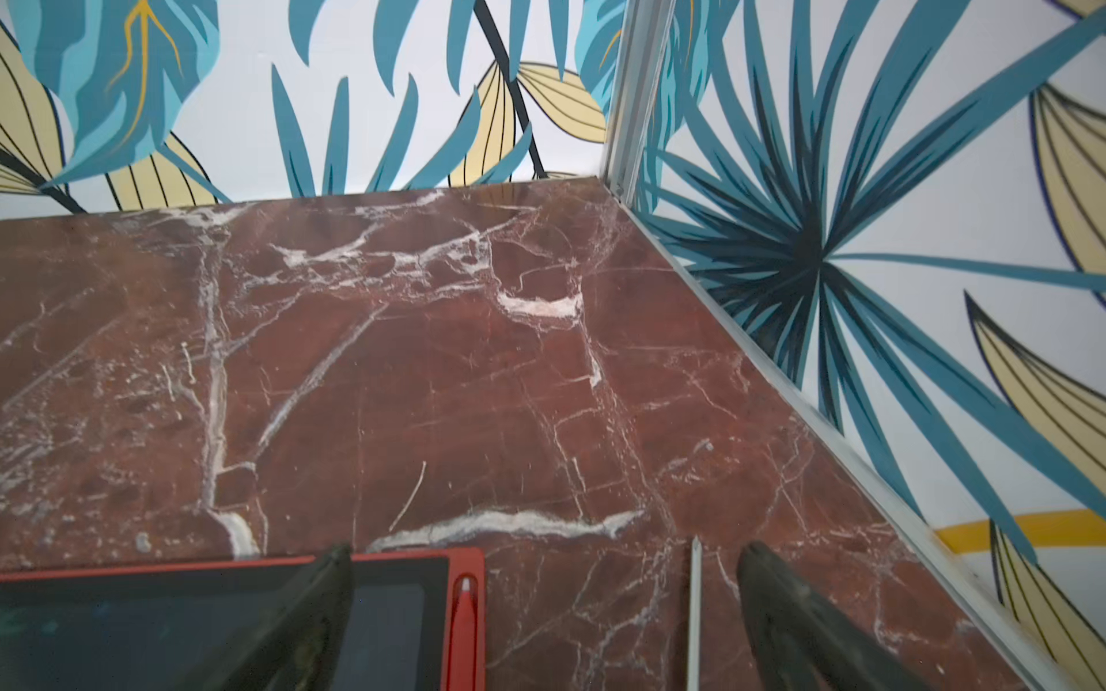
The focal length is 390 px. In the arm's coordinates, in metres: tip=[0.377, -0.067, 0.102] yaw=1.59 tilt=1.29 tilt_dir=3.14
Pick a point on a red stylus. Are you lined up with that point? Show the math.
Red stylus: at (462, 631)
Going straight down, the gripper lands at: (530, 651)
Offset right in the image ≈ -0.028 m
Offset up in the image ≈ 0.005 m
Image right, in the arm's axes = (cos(yaw), sin(yaw)) = (cos(1.59), sin(1.59)) = (-0.019, 1.000)
Image up, in the arm's axes = (-sin(yaw), cos(yaw)) = (-1.000, -0.019)
Move = offset right · image right + offset up · image up = -0.028 · (-0.019, 1.000) + 0.005 · (-1.000, -0.019) = (-0.004, -0.028) m
Goal = tip + move = (0.377, -0.067) + (-0.004, -0.028) = (0.373, -0.095) m
Length of the move = √((-0.004)² + (-0.028)²) = 0.028 m
Lined up (within 0.02 m)? 0.028 ≥ 0.02, so no
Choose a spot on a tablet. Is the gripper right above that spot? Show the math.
Tablet: at (121, 627)
Going straight down, the gripper lands at: (530, 651)
Offset right in the image ≈ -0.156 m
Offset up in the image ≈ 0.003 m
Image right, in the arm's axes = (cos(yaw), sin(yaw)) = (cos(1.59), sin(1.59)) = (-0.019, 1.000)
Image up, in the arm's axes = (-sin(yaw), cos(yaw)) = (-1.000, -0.019)
Move = offset right · image right + offset up · image up = -0.156 · (-0.019, 1.000) + 0.003 · (-1.000, -0.019) = (0.000, -0.156) m
Goal = tip + move = (0.377, -0.067) + (0.000, -0.156) = (0.377, -0.223) m
Length of the move = √(0.000² + (-0.156)²) = 0.156 m
Lined up (within 0.02 m)? 0.156 ≥ 0.02, so no
